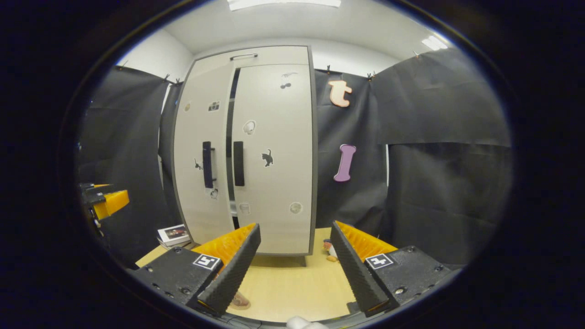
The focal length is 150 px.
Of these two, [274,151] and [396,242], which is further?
[396,242]

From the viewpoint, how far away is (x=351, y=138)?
101.5 cm

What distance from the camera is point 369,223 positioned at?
109.0cm

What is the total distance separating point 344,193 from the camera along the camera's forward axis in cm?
106.6

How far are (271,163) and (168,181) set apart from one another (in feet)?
2.492

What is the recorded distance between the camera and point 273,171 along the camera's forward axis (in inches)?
17.02

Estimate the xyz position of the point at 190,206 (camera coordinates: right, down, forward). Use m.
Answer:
(-0.383, 0.164, 0.435)

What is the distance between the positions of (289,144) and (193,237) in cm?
59.4

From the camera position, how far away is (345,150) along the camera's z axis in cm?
102.1

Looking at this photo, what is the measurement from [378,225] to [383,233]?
0.121 meters

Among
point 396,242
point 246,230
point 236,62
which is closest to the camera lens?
point 246,230

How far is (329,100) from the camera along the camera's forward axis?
97.5 cm

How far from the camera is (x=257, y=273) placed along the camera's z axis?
1.514 feet

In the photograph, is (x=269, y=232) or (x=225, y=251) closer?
(x=225, y=251)

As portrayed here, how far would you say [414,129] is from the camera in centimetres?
65.0

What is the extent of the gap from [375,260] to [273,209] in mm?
411

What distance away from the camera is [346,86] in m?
0.965

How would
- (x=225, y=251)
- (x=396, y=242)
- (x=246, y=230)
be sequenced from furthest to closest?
1. (x=396, y=242)
2. (x=246, y=230)
3. (x=225, y=251)

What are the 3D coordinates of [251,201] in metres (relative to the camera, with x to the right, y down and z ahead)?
(-0.131, 0.119, 0.436)

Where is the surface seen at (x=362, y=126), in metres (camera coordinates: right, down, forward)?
(0.550, -0.371, 1.020)

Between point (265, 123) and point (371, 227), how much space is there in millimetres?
1288

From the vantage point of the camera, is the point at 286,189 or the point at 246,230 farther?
the point at 286,189

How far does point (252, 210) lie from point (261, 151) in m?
0.213
